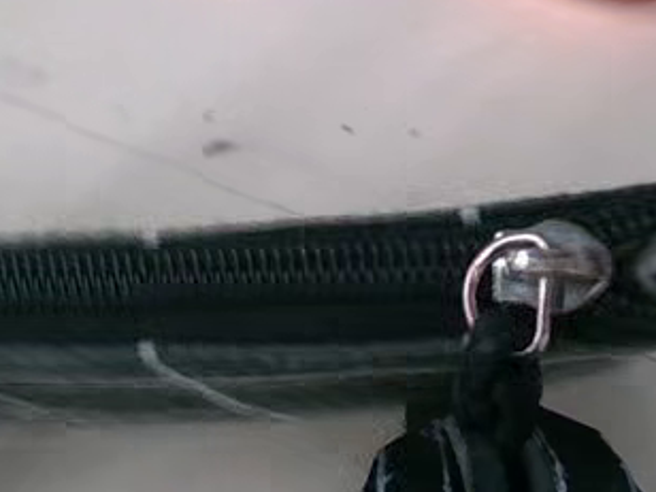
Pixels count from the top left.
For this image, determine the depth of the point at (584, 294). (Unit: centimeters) 7.5 centimeters.
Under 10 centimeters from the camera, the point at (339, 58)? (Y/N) N.
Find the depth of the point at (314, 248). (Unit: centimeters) 8.0 centimeters.
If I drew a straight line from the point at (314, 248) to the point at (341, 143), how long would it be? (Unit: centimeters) 21.5 centimeters.
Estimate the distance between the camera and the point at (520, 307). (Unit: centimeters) 7.7 centimeters.
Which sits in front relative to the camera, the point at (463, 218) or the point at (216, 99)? The point at (463, 218).
